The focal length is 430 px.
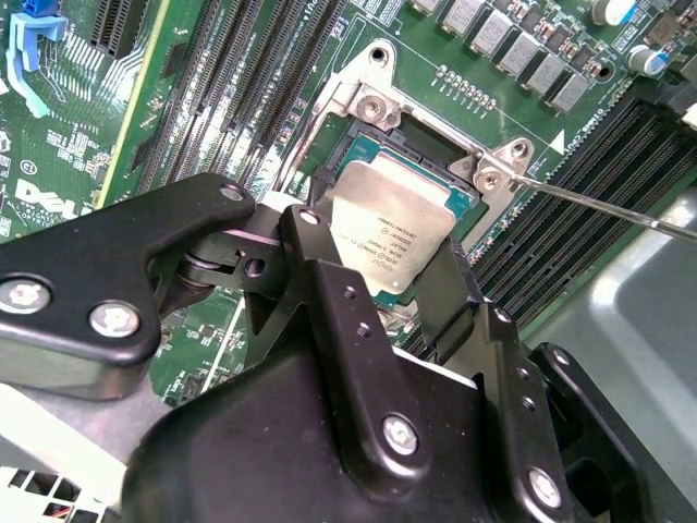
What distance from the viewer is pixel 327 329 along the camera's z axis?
77 millimetres

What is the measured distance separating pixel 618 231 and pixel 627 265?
0.017m

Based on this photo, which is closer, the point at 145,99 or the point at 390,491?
the point at 390,491

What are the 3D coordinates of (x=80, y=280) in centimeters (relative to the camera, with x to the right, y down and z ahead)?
(-4.0, 0.3, 6.4)

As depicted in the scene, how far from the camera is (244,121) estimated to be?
0.134 meters

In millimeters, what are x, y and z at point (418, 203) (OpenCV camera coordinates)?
(23, -18, 140)

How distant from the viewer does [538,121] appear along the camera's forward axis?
0.138 metres

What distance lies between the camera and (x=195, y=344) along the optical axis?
7.37 inches

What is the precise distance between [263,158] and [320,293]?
0.073 metres

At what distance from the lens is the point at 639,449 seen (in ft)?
0.312

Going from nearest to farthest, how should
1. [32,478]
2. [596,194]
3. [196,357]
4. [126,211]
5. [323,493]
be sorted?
1. [323,493]
2. [126,211]
3. [596,194]
4. [196,357]
5. [32,478]

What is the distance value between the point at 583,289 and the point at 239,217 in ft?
0.471

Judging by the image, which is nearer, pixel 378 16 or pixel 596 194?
pixel 378 16

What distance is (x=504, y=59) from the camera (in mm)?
123

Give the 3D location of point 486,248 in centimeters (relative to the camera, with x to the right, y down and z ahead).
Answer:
(5.3, -0.4, 16.3)

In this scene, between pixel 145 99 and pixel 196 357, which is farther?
pixel 196 357

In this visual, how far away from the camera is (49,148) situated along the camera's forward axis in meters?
0.139

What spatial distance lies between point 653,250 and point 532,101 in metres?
0.078

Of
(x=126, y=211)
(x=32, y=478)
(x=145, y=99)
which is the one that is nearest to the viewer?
(x=126, y=211)

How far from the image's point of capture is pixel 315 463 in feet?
0.196

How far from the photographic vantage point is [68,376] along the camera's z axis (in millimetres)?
57

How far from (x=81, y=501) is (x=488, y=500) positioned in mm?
237

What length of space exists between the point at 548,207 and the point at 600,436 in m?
0.082
